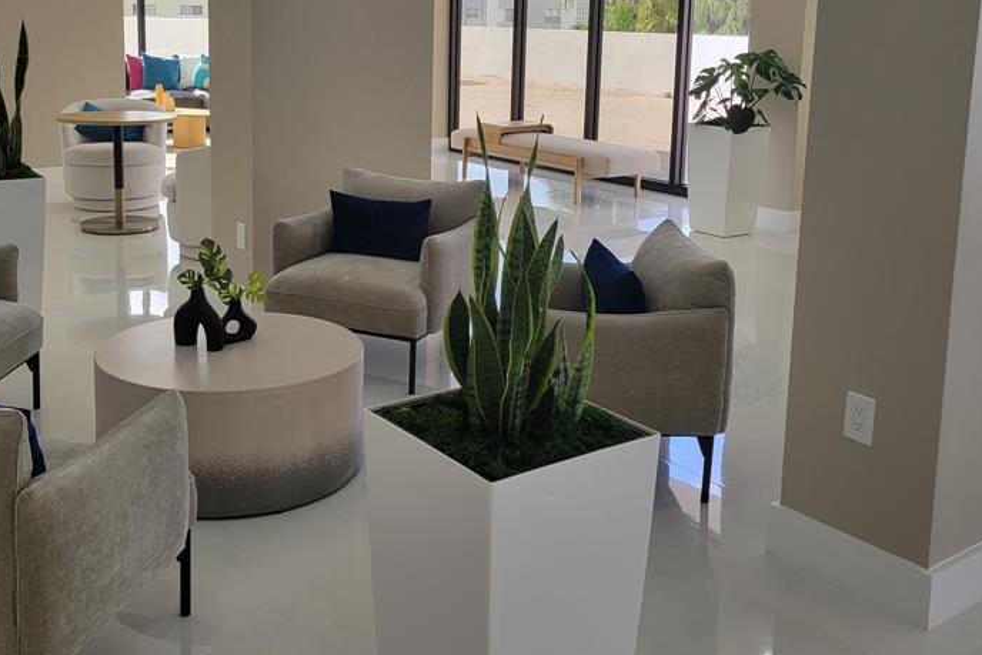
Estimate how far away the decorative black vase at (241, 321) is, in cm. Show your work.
Edge pixels: (236, 297), (236, 343)
Real size ≈ 15.0 cm
Size in pixels = 343 - 297 = 46 px
Focal length ≈ 1100 px
Distance = focal length × real size / size in pixels = 1100 × 15.0 / 46 = 358.7 cm
